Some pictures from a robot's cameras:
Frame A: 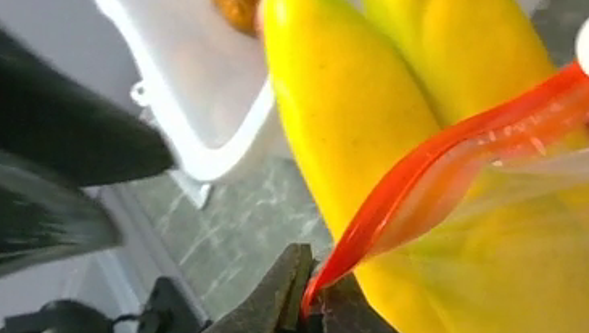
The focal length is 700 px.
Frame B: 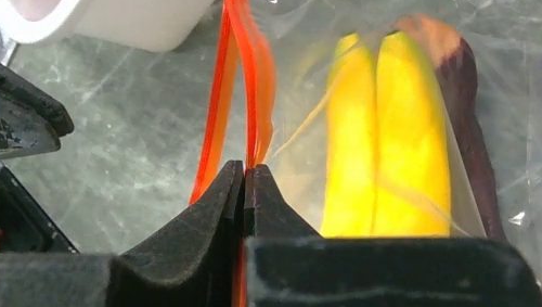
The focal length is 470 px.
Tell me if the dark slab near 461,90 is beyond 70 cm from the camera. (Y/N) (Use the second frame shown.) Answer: N
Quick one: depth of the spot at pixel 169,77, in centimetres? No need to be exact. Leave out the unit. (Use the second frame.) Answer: 43
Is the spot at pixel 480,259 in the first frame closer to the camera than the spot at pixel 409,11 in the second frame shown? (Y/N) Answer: Y
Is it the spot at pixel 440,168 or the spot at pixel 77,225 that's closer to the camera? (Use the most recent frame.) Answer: spot at pixel 440,168
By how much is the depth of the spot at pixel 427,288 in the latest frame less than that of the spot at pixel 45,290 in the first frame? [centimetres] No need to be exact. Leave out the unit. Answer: 75
